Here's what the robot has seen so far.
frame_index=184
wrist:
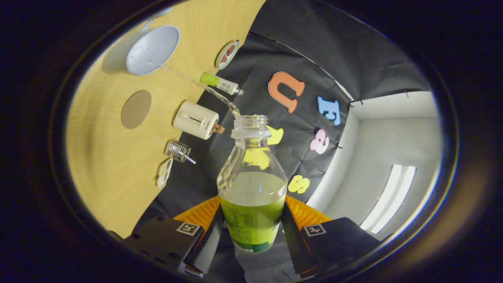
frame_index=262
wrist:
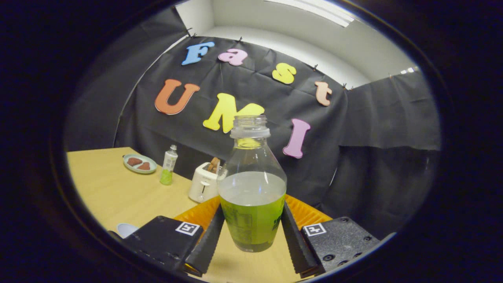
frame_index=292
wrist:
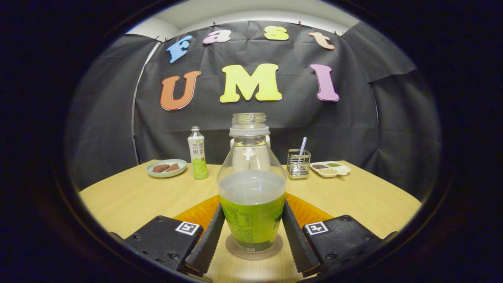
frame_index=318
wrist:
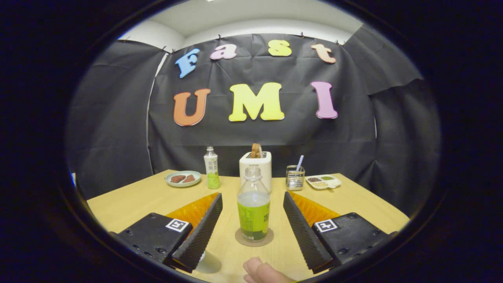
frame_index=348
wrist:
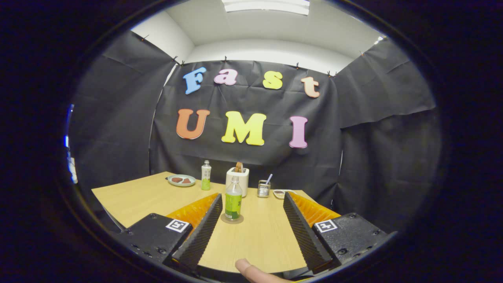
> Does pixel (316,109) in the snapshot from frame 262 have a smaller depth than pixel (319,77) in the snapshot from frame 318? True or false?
false
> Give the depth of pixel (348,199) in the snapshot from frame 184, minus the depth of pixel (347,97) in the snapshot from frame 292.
66.3cm
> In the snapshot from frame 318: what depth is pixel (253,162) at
46.1cm
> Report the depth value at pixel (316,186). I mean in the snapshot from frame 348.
95.4cm
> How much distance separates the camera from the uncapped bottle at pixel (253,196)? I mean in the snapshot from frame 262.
8.9cm
